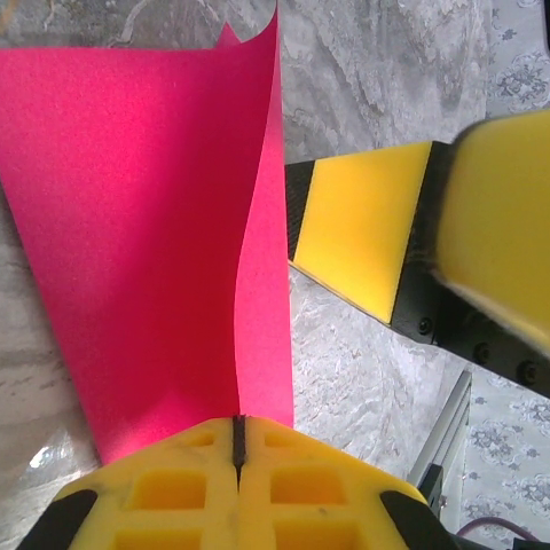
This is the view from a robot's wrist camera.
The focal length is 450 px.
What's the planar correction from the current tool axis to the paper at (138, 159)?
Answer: 0.021 metres to the left / 0.053 metres up
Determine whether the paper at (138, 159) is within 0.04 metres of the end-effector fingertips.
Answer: nope
